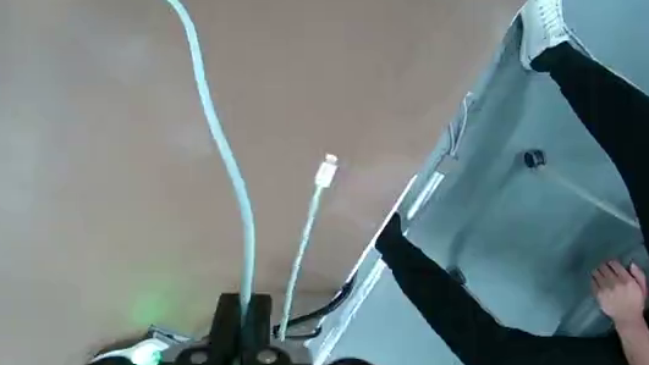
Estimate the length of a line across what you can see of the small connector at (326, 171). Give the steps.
Real size ~ 4.0 cm
Edge pixels: (320, 186), (333, 155)
Apparent size = sqrt((333 - 320)**2 + (186 - 155)**2) = 34 px
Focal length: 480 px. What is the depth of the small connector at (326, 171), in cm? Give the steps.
Distance from the camera = focal length * real size / apparent size = 480 * 4.0 / 34 = 56.5 cm
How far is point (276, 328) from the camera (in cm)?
63.6
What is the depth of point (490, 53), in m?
0.515
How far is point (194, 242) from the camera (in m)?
0.583
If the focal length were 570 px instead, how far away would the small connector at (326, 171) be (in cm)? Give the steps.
Distance from the camera = focal length * real size / apparent size = 570 * 4.0 / 34 = 67.1 cm
